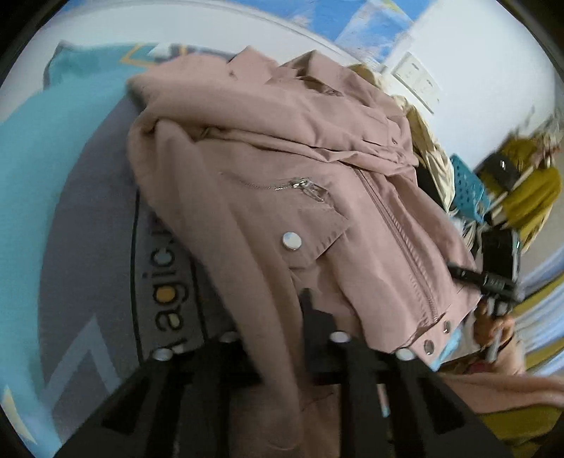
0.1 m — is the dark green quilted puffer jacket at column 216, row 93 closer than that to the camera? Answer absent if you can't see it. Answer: absent
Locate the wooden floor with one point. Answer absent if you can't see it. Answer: absent
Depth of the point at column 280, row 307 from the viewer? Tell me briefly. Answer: The depth is 0.101 m.
